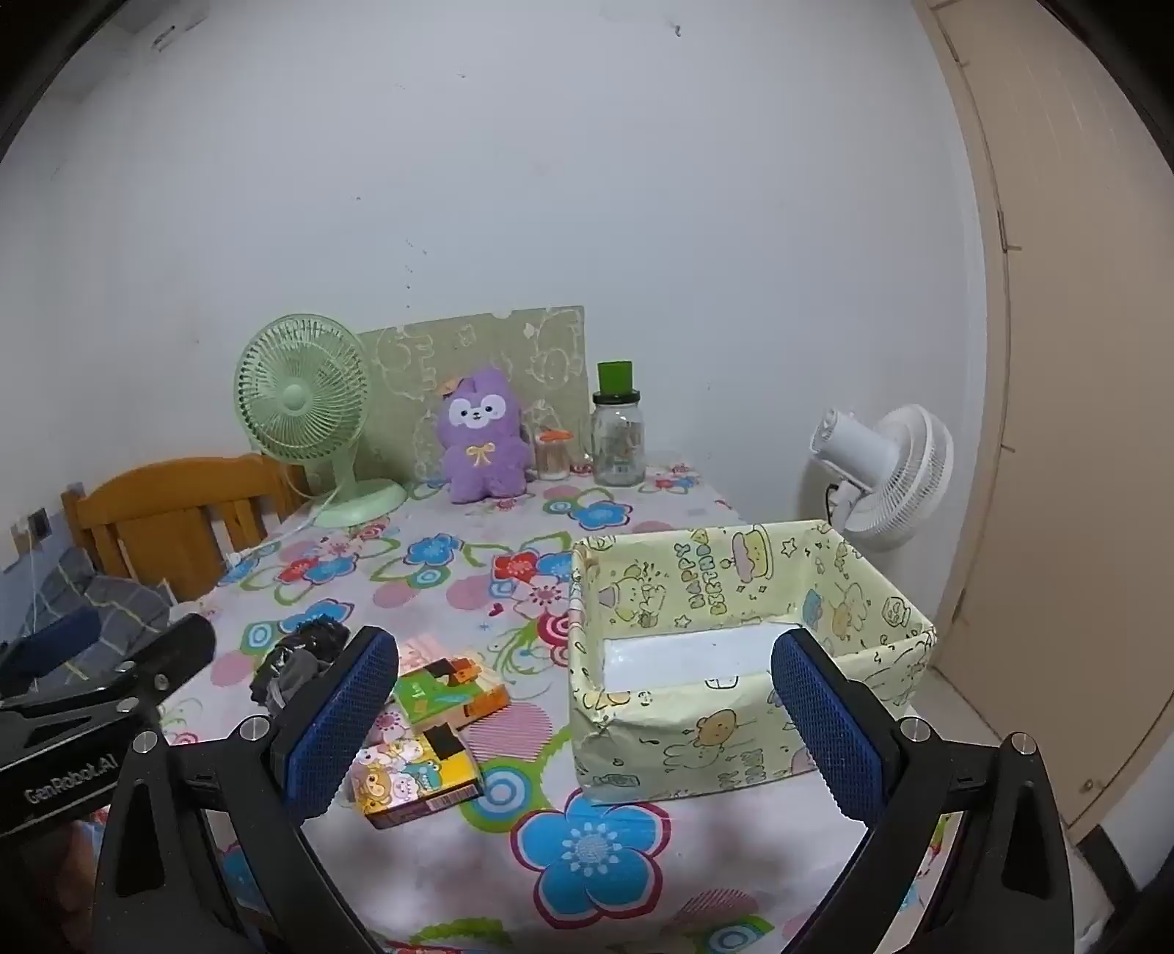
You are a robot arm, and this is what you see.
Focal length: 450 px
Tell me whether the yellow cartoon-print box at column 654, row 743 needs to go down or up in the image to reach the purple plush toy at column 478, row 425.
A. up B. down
A. up
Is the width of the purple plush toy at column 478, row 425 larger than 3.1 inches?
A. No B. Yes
B. Yes
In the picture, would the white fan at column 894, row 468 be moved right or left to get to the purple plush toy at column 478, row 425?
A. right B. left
B. left
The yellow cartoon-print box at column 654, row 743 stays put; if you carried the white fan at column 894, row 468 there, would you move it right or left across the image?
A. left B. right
A. left
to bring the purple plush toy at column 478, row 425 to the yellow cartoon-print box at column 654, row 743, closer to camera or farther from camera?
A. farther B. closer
B. closer
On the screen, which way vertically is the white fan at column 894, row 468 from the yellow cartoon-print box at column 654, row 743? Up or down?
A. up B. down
A. up
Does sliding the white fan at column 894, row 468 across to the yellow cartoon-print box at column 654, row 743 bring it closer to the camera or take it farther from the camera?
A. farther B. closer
B. closer
